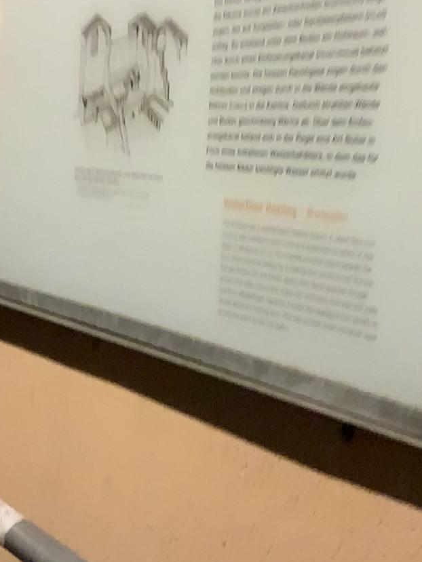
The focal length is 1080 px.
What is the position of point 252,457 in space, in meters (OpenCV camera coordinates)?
(0.05, 0.19, 1.25)

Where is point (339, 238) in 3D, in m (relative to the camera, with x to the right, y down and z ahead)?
(0.13, -0.04, 1.08)

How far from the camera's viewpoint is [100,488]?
154cm

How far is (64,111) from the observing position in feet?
5.19

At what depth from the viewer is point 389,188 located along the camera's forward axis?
1.02 meters

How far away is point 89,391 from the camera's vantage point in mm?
1552

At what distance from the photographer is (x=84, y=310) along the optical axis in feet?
5.06

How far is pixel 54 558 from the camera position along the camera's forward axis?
131cm

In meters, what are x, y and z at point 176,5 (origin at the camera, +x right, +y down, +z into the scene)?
(-0.04, -0.35, 1.32)

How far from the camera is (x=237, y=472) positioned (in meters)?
1.27

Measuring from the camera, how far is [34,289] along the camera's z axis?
5.47ft

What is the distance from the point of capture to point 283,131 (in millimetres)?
1148
